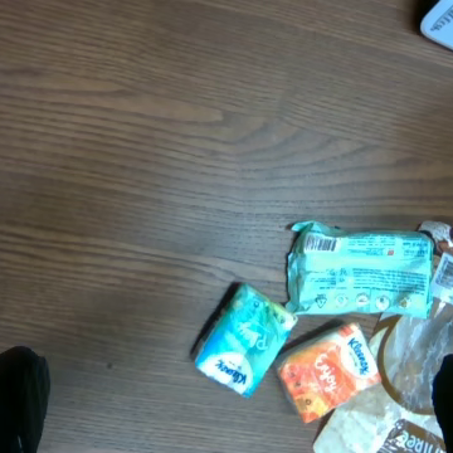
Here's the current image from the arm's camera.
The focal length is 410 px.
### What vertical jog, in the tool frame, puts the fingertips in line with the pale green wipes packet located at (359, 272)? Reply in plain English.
Shift 10.6 centimetres down.

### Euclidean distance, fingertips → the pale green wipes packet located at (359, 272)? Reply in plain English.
25.6 centimetres from the fingertips.

